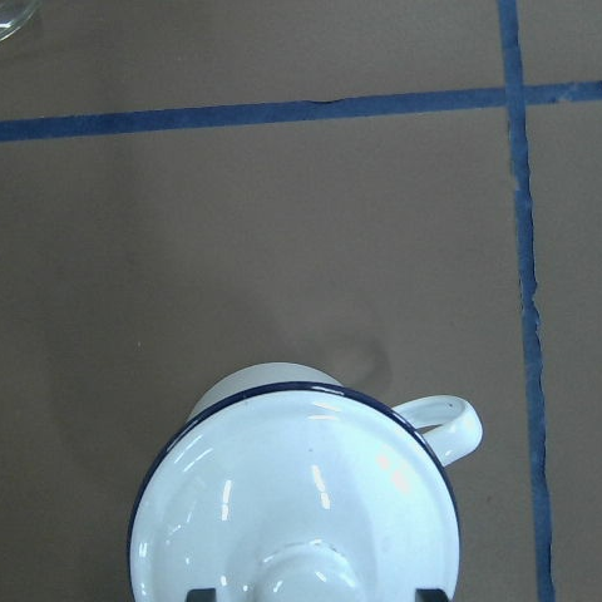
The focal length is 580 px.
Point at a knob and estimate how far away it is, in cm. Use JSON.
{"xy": [306, 571], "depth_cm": 15.5}
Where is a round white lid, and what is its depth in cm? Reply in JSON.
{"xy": [300, 491], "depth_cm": 16.5}
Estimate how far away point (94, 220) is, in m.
0.28
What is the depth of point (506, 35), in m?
0.29
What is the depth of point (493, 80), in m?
0.29
